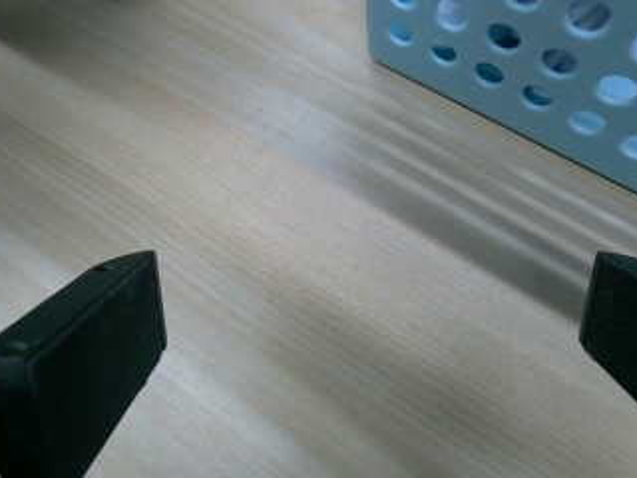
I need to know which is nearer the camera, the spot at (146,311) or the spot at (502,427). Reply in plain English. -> The spot at (146,311) is closer to the camera.
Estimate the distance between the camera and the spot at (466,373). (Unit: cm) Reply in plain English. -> 12 centimeters from the camera.
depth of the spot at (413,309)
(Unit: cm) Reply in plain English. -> It's roughly 13 centimeters from the lens.
